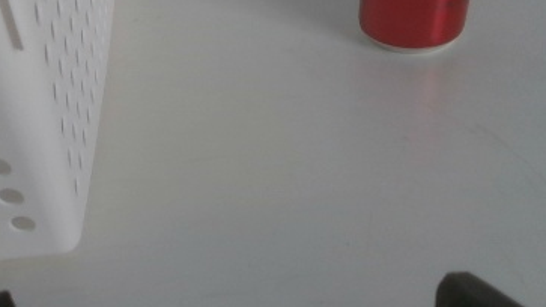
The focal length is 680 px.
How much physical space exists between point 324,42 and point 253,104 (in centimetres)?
6.9

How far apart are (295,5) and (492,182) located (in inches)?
7.19

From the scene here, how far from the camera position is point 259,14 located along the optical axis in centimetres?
42.3

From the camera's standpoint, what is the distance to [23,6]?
0.198m

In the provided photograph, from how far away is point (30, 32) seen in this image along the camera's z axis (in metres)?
0.205

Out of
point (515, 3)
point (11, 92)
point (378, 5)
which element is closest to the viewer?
point (11, 92)

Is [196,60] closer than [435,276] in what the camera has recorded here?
No

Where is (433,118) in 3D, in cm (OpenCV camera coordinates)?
(7.8, -1.7, 34.1)

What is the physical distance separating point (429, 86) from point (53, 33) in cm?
20.1

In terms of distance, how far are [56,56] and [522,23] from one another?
27.5 centimetres

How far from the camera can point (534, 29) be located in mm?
396

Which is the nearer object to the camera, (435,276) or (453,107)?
(435,276)

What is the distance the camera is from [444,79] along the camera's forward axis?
365mm

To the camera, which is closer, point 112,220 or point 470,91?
point 112,220

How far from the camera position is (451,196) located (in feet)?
0.983

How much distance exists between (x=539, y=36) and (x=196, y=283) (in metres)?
0.243

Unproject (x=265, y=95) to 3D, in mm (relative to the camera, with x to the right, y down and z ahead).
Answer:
(-4, -31, 360)

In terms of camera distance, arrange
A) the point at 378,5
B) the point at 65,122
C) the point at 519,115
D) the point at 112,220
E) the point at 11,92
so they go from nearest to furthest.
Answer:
the point at 11,92
the point at 65,122
the point at 112,220
the point at 519,115
the point at 378,5

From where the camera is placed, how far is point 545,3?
416mm

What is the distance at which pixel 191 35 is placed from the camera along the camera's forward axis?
409mm

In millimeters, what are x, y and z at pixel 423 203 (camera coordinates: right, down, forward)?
(63, 21, 297)

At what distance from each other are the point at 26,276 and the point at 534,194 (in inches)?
8.45

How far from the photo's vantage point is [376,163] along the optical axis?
31.7cm
